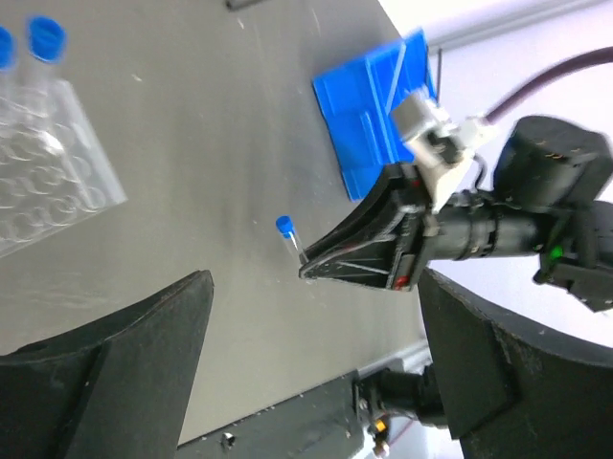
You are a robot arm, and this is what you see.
If the blue-capped test tube at (297, 244) and the blue cap at (48, 35) got mixed up and traded places, where would the blue-capped test tube at (297, 244) sit relative to the blue cap at (48, 35) afterward, left or right? left
Which side of the blue-capped test tube at (297, 244) would I tap, right or left as seen in the image, to move it closer to the blue cap at (48, 35)? right
